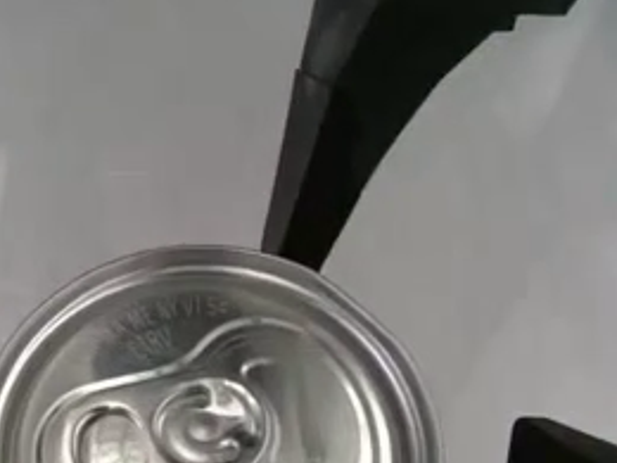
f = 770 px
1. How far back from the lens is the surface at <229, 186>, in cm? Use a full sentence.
Measured from the camera, the surface at <229, 186> is 29.8 cm away.
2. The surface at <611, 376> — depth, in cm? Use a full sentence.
From the look of it, the surface at <611, 376> is 26.5 cm from the camera.
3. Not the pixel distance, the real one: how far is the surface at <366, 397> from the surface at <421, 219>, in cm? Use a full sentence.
Going straight from the surface at <366, 397> to the surface at <421, 219> covers 20.4 cm.
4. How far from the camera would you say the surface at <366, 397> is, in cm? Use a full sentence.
Seen from the camera, the surface at <366, 397> lies at a depth of 10.1 cm.
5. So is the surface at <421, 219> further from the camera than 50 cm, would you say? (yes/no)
no
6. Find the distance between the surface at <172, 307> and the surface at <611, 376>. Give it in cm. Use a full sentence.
The 3D distance between the surface at <172, 307> and the surface at <611, 376> comes to 20.2 cm.
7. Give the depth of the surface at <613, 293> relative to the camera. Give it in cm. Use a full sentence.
The surface at <613, 293> lies at roughly 28.9 cm from the camera.
